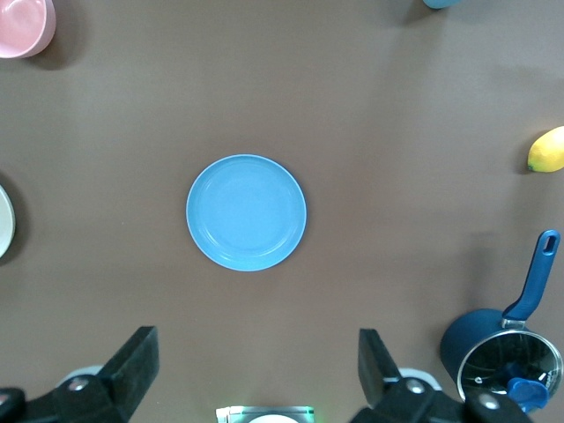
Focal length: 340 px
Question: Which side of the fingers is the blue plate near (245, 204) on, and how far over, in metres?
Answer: Left 0.051 metres

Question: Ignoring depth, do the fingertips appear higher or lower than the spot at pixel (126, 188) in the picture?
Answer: Lower

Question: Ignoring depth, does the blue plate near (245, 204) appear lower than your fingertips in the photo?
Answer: No

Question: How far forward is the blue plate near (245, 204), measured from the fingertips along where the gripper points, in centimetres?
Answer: 42.3 centimetres

